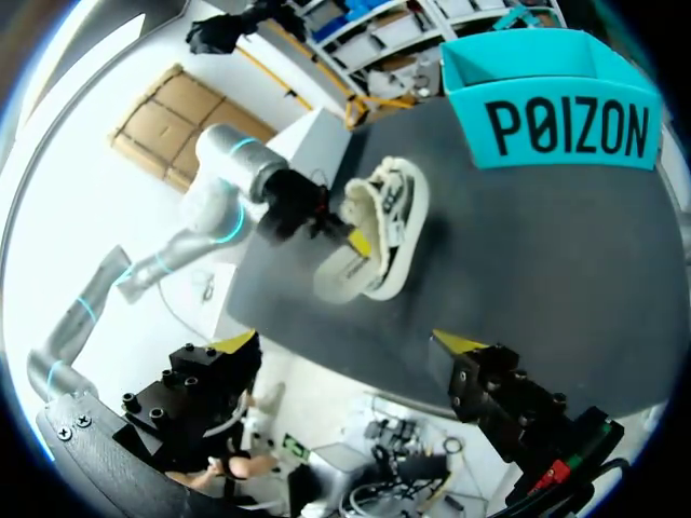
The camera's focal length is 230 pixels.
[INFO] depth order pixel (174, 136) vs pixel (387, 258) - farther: pixel (174, 136)
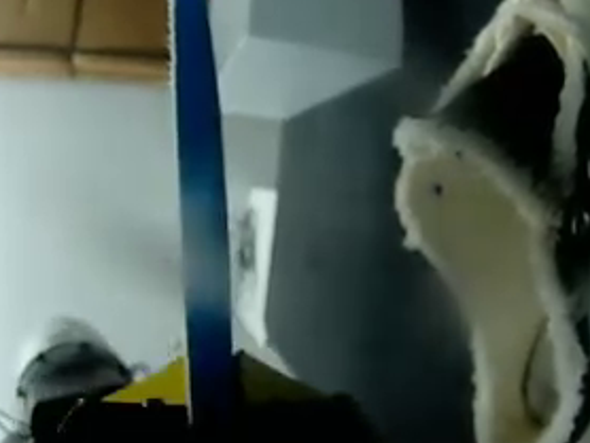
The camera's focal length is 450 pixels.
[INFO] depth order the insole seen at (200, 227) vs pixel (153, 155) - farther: pixel (153, 155)
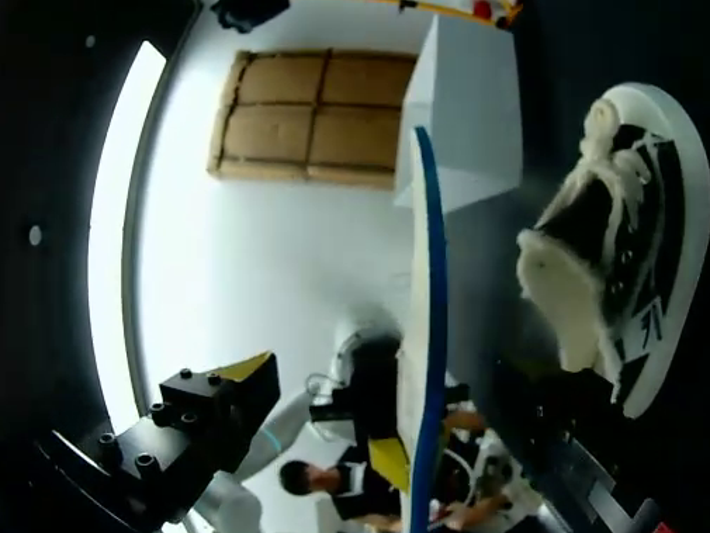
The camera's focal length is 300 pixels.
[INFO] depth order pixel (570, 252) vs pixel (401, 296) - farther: pixel (401, 296)
